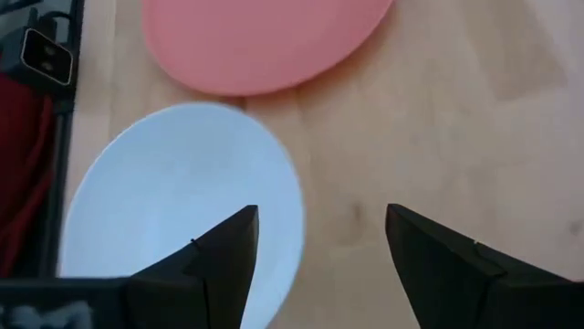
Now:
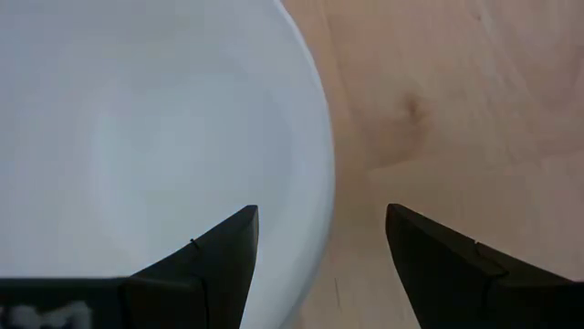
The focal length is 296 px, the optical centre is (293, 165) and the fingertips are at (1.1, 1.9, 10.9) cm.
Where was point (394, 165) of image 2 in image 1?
[346, 246]
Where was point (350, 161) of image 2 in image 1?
[318, 241]
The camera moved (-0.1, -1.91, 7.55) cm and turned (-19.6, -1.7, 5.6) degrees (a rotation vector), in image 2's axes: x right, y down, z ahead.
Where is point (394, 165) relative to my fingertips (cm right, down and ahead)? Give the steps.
Match in image 1: (346, 246)
Lens distortion: small
Corrected for the turn = (346, 246) rotated by (19.6, 1.7, -5.6) degrees = (356, 137)
Shift in x = 356 − 394 = -38 px
Pixels from centre = 356 − 293 = 63 px
Depth = (focal length × move right − pixels from centre × move ahead) ÷ shift = (296 × (-0.1) − 63 × 7.55) ÷ (-38) = (-29.6 − 475.65) ÷ (-38) = -505.25 ÷ (-38) = 13.3 cm
Right of the camera = (x − centre x) × depth ÷ focal length = (394 − 293) × 13.3 ÷ 296 = 4.5 cm
Down from the camera = (y − centre y) × depth ÷ focal length = (165 − 165) × 13.3 ÷ 296 = 0.0 cm
From the fingertips = (right, down, depth) − fingertips = (4.5, 0.0, 13.3) − (1.1, 1.9, 10.9) = (3.4, -1.9, 2.4) cm
Between the fingers? no
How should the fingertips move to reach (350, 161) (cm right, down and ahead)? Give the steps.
Match in image 1: (318, 241)
Lens distortion: small
Corrected for the turn = (318, 241) rotated by (19.6, 1.7, -5.6) degrees = (328, 135)
Shift in y = 135 − 161 = -26 px
Pixels from centre = 135 − 165 = -30 px
Depth = (focal length × move down − pixels from centre × move ahead) ÷ shift = (296 × (-1.91) − (-30) × 7.55) ÷ (-26) = (-565.36 − (-226.5)) ÷ (-26) = -338.86 ÷ (-26) = 13.0 cm
Right of the camera = (x − centre x) × depth ÷ focal length = (350 − 293) × 13.0 ÷ 296 = 2.5 cm
Down from the camera = (y − centre y) × depth ÷ focal length = (161 − 165) × 13.0 ÷ 296 = -0.2 cm
From the fingertips = (right, down, depth) − fingertips = (2.5, -0.2, 13.0) − (1.1, 1.9, 10.9) = (1.4, -2.1, 2.1) cm
Between the fingers? no
